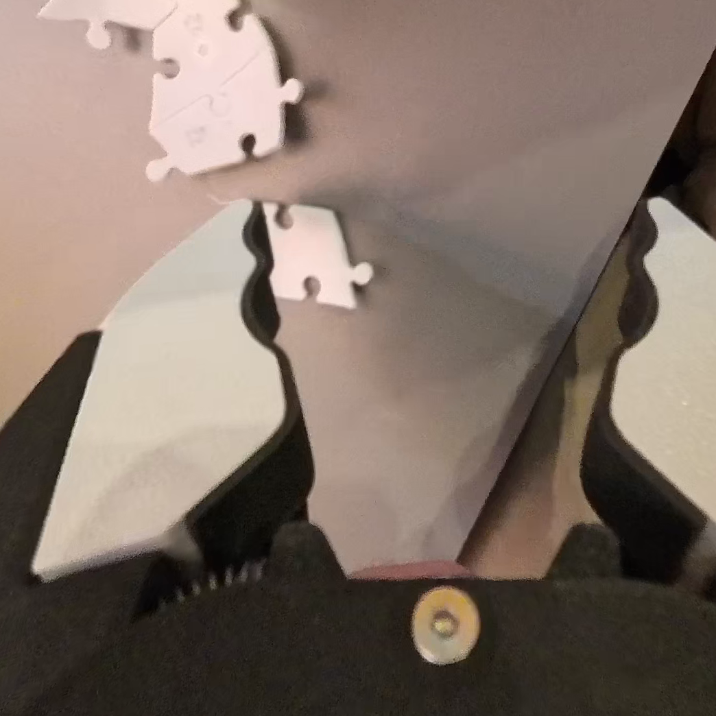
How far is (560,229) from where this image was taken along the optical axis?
0.13 m

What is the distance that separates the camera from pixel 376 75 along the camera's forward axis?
13.1 centimetres

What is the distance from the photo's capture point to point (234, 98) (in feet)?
0.47

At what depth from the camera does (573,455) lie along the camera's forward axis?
164 millimetres

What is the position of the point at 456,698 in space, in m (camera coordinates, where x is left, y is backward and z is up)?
(-0.009, -0.051, -0.026)

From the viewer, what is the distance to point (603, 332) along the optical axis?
0.15 metres

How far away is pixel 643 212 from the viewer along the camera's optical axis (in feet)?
0.34

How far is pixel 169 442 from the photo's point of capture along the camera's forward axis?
0.255 feet

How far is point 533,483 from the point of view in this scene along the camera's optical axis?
0.559 feet

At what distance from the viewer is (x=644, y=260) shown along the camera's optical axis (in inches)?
3.60
